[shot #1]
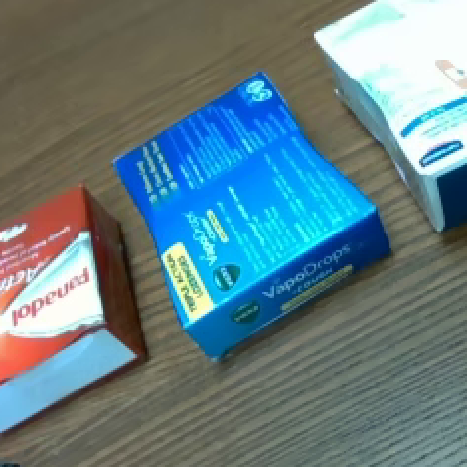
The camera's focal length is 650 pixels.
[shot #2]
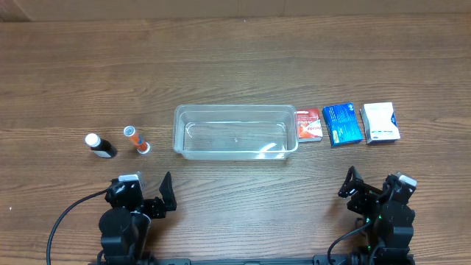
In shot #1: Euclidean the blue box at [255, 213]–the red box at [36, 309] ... 9.6 centimetres
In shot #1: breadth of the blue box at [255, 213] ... 7.5 centimetres
